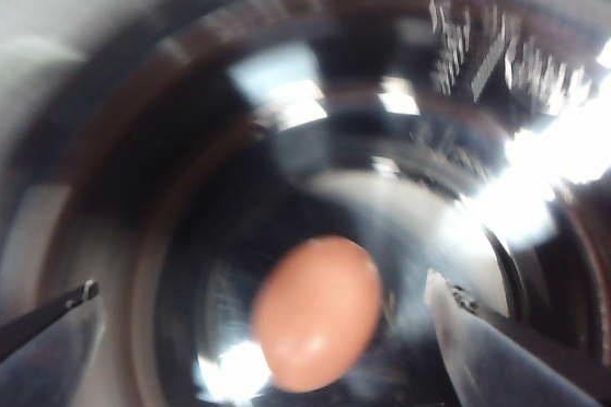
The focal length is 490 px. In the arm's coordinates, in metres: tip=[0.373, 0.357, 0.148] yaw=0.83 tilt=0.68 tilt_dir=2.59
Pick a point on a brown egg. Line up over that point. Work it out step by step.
Brown egg: at (318, 305)
Spot straight below the gripper: (285, 307)
Gap right in the image: about 0.012 m
Gap up in the image: about 0.000 m
Image right, in the arm's axes = (cos(yaw), sin(yaw)) = (cos(0.83), sin(0.83)) = (0.675, 0.738)
Image up, in the arm's axes = (-sin(yaw), cos(yaw)) = (-0.738, 0.675)
Move = gap right * image right + gap up * image up = 0.012 * (0.675, 0.738) + 0.000 * (-0.738, 0.675) = (0.008, 0.009) m
Goal = tip + move = (0.373, 0.357) + (0.008, 0.009) = (0.381, 0.366) m
Distance to move = sqrt(0.008^2 + 0.009^2) = 0.012 m
Lined up already (within 0.02 m)? 0.012 < 0.02, so yes
